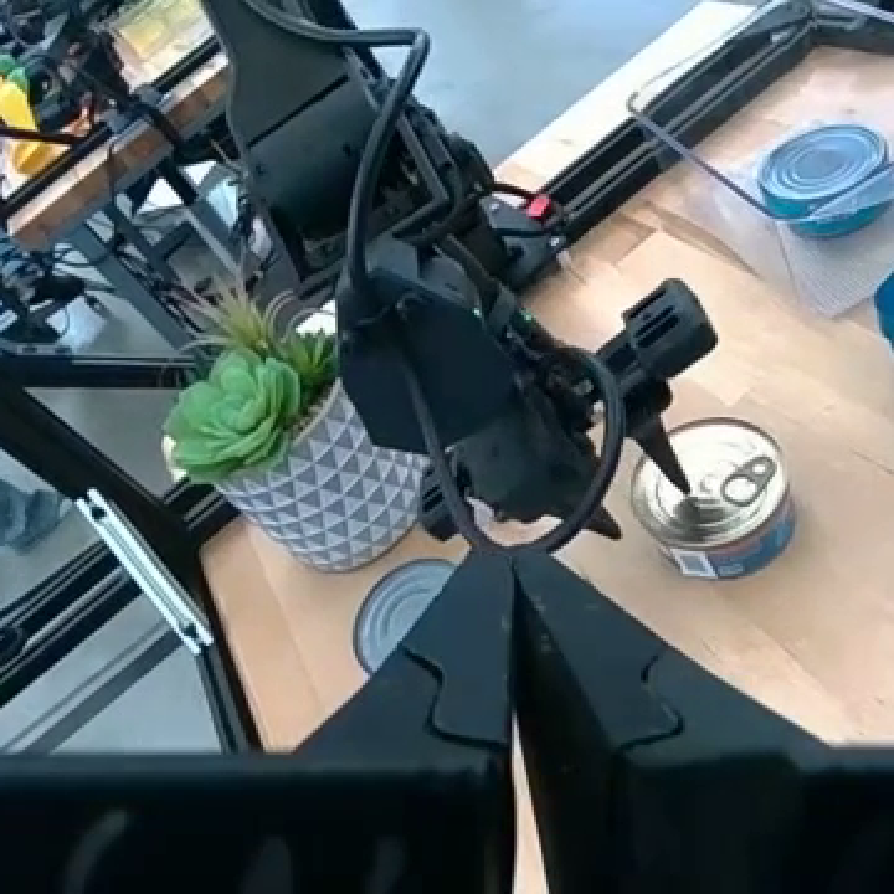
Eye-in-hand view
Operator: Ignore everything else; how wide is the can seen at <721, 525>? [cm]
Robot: 8.0
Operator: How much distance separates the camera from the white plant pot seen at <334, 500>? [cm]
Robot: 54.0
